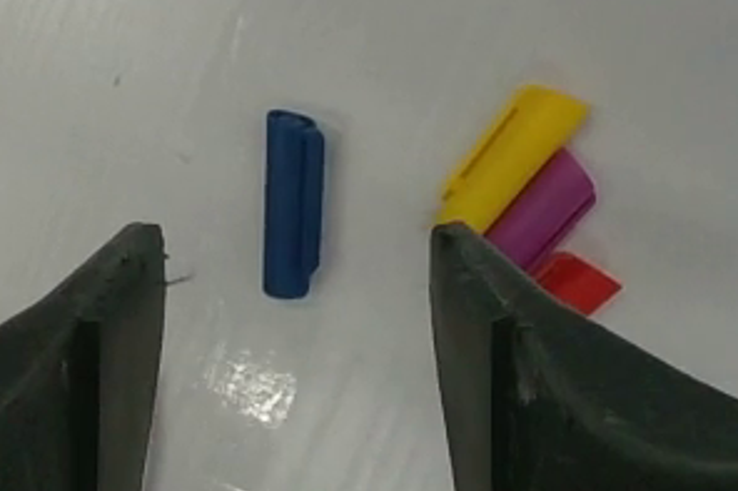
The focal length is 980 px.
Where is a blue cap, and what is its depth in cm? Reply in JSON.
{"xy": [290, 200], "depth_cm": 21.8}
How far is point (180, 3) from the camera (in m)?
0.224
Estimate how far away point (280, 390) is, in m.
0.234
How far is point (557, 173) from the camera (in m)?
0.212
